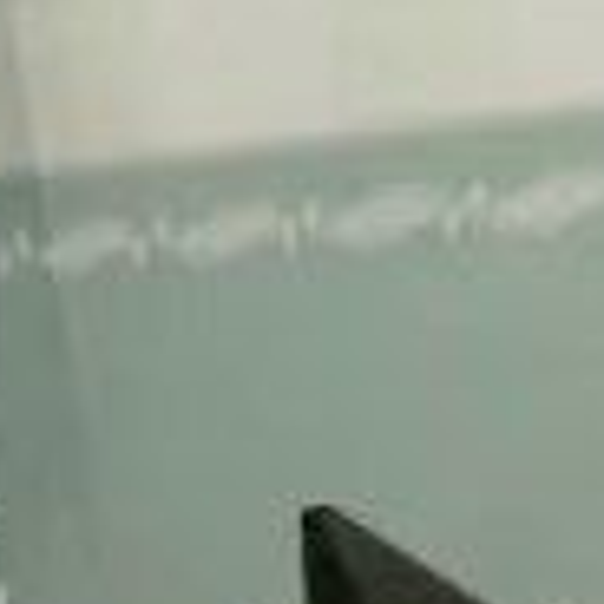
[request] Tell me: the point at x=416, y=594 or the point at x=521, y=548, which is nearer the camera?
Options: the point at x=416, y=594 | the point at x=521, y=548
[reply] the point at x=416, y=594
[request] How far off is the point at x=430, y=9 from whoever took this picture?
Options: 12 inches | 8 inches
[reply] 12 inches
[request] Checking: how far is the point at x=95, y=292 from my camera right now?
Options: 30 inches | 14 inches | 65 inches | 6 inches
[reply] 14 inches
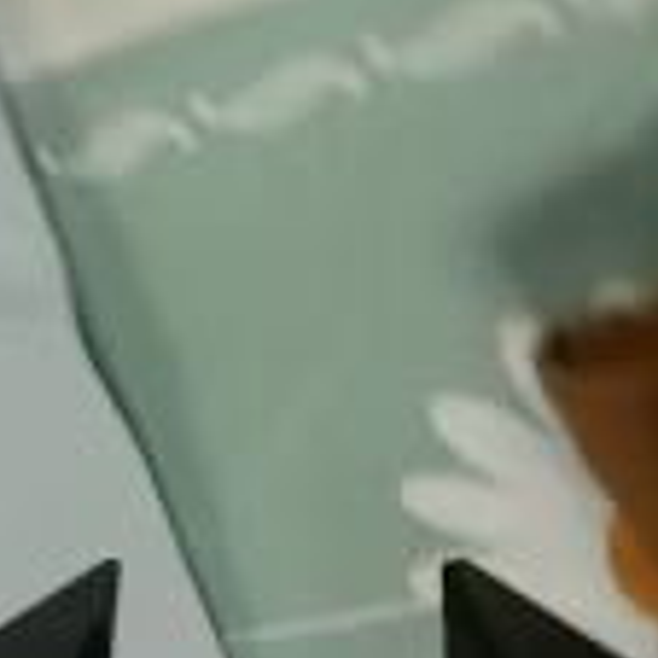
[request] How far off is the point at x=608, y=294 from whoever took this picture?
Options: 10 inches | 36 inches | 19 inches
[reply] 10 inches
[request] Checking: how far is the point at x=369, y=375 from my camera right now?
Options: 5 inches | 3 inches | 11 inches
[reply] 11 inches
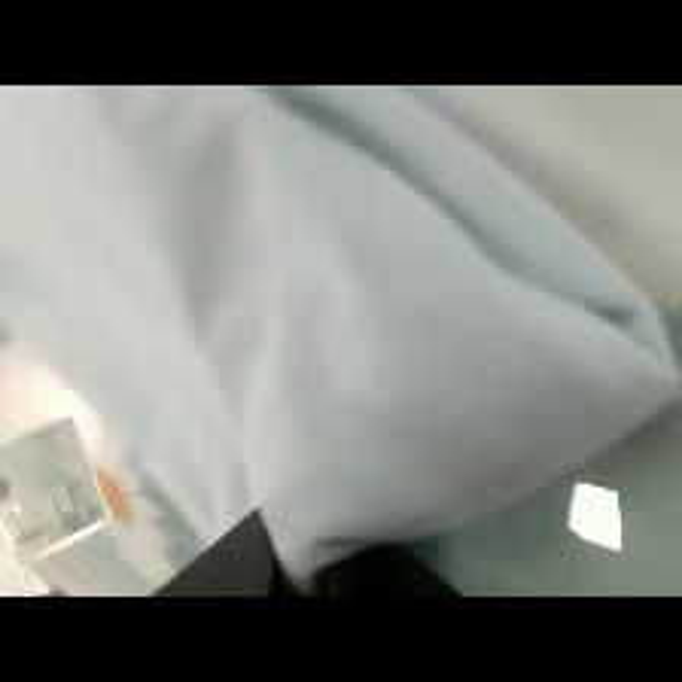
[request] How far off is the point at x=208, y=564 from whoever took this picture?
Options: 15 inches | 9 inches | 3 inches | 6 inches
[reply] 6 inches
